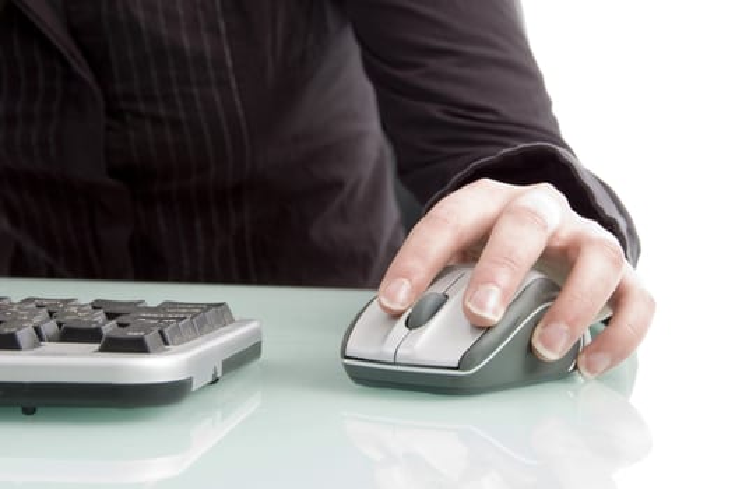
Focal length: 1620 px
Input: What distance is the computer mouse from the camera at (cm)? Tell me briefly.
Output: Roughly 55.3 cm from the viewpoint.
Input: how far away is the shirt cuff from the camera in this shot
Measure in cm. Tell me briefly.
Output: The camera is 71.5 cm from the shirt cuff.
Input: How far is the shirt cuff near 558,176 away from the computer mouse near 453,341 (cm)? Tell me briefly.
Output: About 18.2 cm, straight-line.
